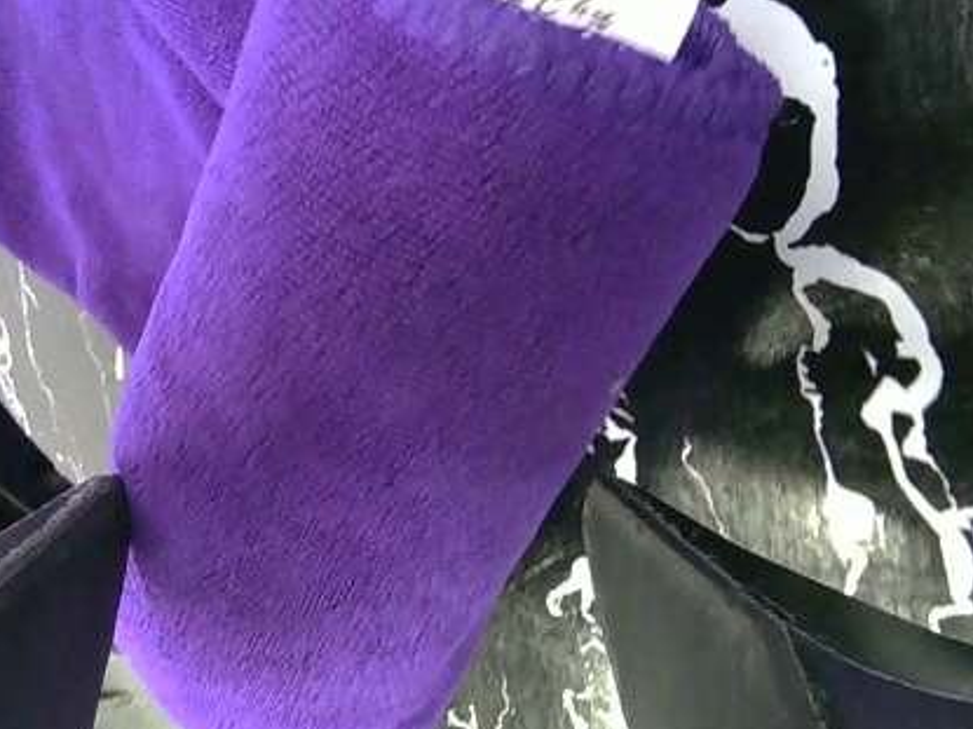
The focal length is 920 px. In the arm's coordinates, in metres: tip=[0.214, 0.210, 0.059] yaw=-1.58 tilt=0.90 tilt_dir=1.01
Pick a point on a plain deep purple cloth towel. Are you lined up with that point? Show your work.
Plain deep purple cloth towel: at (390, 219)
Spot straight below the gripper: (354, 499)
Error right in the picture: about 0.025 m
Error up in the picture: about 0.054 m
Picture right, in the arm's axes = (cos(yaw), sin(yaw)) = (cos(-1.58), sin(-1.58)) = (-0.009, -1.000)
Picture up, in the arm's axes = (-sin(yaw), cos(yaw)) = (1.000, -0.009)
Move = error right * picture right + error up * picture up = 0.025 * (-0.009, -1.000) + 0.054 * (1.000, -0.009) = (0.054, -0.025) m
Target = tip + move = (0.214, 0.210) + (0.054, -0.025) = (0.268, 0.185) m
Length of the move = sqrt(0.054^2 + (-0.025)^2) = 0.060 m
Lined up (within 0.02 m)? 0.060 >= 0.02, so no
